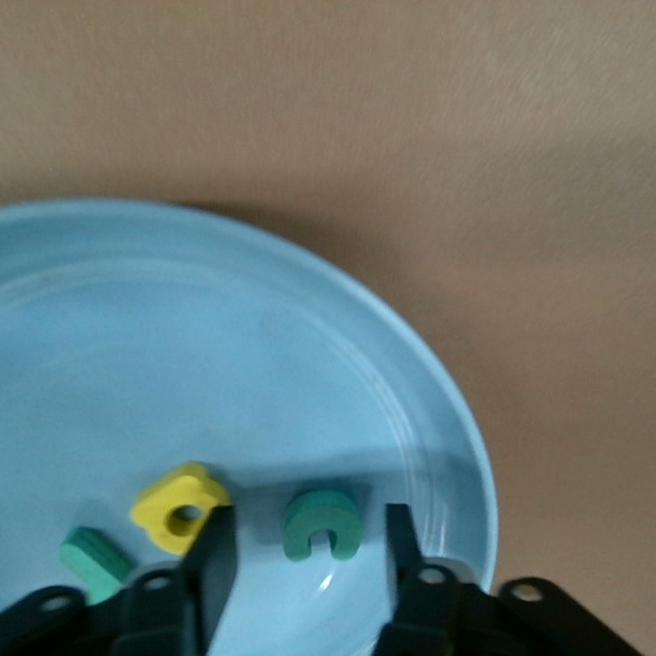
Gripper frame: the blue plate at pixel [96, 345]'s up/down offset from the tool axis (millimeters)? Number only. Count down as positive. -61
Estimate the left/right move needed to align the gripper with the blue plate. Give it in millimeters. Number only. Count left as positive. +58
